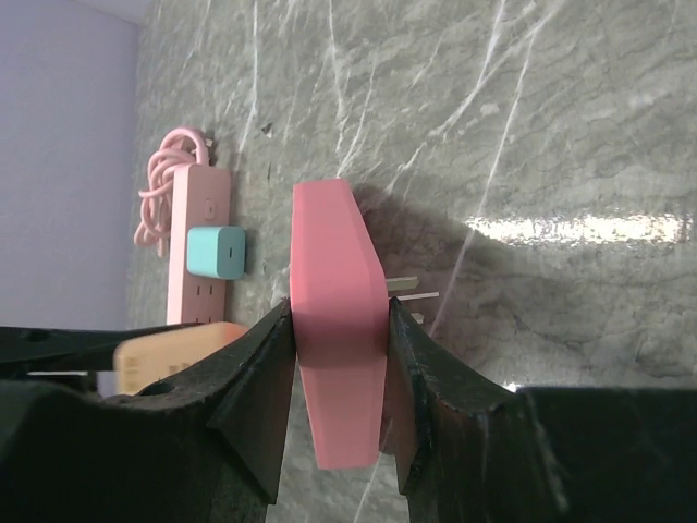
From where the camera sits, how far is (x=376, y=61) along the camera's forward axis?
241 mm

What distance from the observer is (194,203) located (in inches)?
14.33

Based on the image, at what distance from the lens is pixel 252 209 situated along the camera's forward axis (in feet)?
1.178

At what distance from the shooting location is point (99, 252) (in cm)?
74.8

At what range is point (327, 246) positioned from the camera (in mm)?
156

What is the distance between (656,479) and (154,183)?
472 millimetres

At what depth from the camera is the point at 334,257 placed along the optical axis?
15.0cm

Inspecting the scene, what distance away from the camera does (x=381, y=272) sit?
0.143 metres

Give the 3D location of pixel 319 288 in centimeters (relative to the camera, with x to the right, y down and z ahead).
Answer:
(-1.2, 0.9, 13.8)

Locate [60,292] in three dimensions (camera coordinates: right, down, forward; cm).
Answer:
(-50.0, 5.6, 71.5)

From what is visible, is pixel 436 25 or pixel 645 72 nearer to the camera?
pixel 645 72

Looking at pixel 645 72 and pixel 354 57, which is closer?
pixel 645 72

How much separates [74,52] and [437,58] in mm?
764

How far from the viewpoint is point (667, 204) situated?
132 mm

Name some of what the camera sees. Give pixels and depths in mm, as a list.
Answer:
- pink triangular socket block (332,262): 148 mm

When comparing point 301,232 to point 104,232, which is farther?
point 104,232

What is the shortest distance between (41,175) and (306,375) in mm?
760

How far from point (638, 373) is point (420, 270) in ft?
0.328
